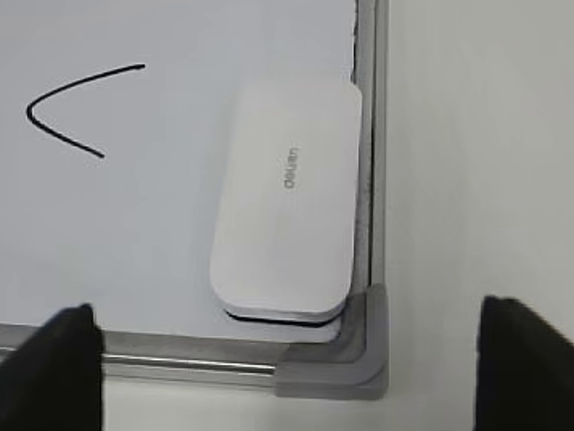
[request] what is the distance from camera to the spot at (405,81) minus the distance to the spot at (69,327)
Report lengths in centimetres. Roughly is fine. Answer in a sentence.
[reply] The difference in camera distance, the spot at (405,81) minus the spot at (69,327), is 33 cm.
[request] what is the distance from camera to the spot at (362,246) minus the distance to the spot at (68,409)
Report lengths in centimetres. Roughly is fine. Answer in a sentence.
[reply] The difference in camera distance, the spot at (362,246) minus the spot at (68,409), is 27 cm.
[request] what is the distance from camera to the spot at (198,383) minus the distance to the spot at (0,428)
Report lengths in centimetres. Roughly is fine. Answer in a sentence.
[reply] The difference in camera distance, the spot at (198,383) minus the spot at (0,428), is 26 cm.
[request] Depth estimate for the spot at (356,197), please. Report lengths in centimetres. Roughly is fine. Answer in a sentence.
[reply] The camera sees the spot at (356,197) at a depth of 36 cm.
